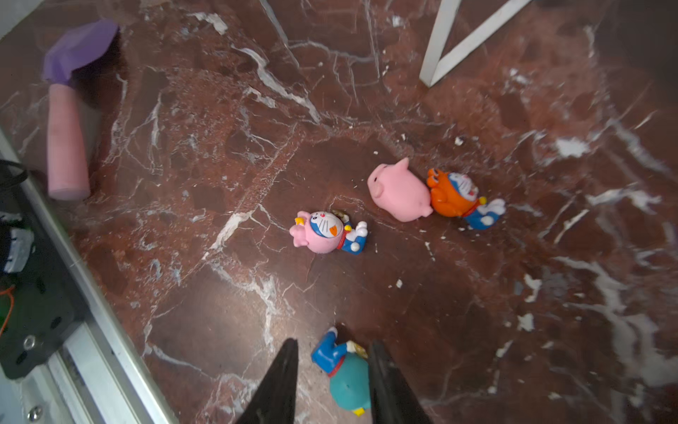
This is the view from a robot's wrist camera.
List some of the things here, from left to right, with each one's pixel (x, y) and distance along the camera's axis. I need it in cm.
purple and pink toy: [68, 177]; 20.8 cm
pink Doraemon figurine: [322, 232]; 16.1 cm
teal Doraemon figurine: [346, 364]; 14.8 cm
pink pig toy: [394, 188]; 16.4 cm
orange Doraemon figurine: [452, 194]; 15.5 cm

